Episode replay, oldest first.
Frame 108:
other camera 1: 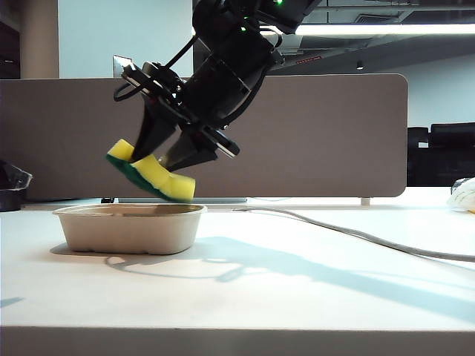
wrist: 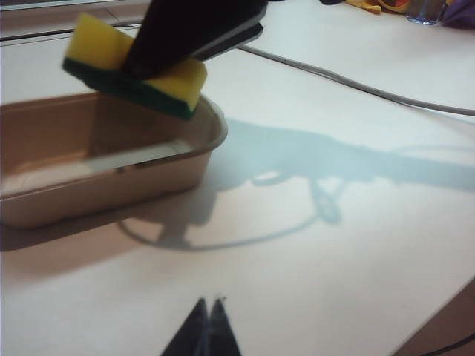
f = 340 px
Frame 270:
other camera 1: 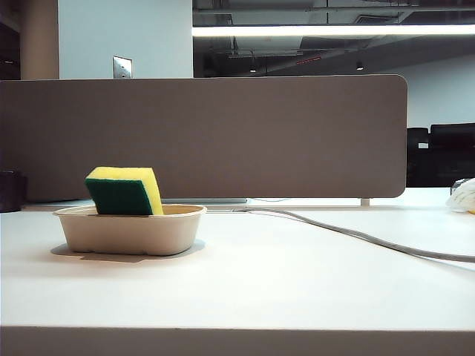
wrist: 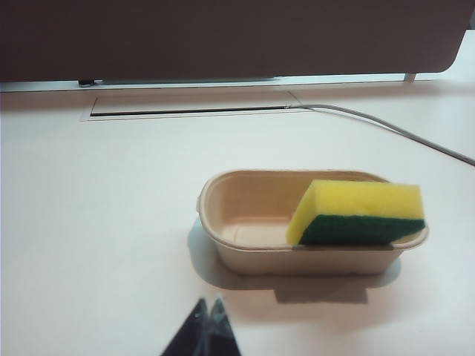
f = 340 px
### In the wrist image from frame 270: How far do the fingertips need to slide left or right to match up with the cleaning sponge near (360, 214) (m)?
right by 0.080

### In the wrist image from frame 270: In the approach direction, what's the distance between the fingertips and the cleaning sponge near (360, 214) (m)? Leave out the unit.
0.107

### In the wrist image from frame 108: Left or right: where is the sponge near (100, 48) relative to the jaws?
left

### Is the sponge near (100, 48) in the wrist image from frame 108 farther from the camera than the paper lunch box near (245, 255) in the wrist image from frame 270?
No.

